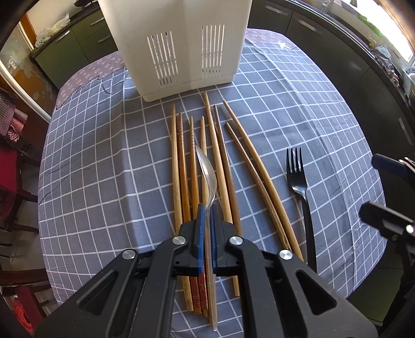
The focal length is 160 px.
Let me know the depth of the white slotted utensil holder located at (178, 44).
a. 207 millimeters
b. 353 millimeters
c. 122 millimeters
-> c
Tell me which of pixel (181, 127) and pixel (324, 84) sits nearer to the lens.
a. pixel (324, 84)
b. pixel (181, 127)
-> b
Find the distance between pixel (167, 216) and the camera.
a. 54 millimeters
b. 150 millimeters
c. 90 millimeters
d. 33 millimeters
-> b
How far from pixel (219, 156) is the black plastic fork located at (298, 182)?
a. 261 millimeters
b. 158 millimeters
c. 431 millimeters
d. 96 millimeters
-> d
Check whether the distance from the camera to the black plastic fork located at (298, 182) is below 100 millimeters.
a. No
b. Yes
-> a
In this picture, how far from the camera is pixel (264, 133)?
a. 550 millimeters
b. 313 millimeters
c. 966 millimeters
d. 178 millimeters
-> d
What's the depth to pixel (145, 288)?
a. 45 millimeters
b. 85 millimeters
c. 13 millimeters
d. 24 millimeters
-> a
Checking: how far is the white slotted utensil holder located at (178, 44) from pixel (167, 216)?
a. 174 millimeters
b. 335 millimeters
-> a
